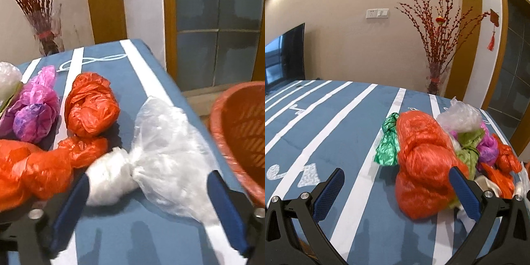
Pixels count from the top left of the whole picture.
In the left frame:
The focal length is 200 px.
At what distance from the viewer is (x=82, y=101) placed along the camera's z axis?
0.219 m

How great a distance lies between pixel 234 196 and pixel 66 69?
16.11 inches

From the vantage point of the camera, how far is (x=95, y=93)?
215 millimetres

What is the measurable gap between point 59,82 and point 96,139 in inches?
8.51

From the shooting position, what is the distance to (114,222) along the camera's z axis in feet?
0.491

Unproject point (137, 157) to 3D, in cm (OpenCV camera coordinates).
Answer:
(0.4, 2.1, 16.6)

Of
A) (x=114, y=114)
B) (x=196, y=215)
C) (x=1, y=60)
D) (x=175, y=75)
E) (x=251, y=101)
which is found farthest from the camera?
(x=175, y=75)

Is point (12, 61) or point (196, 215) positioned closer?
point (196, 215)

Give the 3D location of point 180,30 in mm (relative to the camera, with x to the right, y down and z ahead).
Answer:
(322, -708, 1199)

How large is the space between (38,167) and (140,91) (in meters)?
0.195

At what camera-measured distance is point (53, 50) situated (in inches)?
23.13

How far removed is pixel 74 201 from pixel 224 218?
0.244ft

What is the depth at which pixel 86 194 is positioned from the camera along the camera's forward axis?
0.109m

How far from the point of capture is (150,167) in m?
0.162

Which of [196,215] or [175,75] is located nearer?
[196,215]

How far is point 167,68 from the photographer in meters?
1.040

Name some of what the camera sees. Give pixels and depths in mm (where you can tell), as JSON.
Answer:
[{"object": "clear knotted bag", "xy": [166, 163]}, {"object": "purple bag", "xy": [35, 112], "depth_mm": 198}]

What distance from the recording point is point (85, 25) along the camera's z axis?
0.820 meters
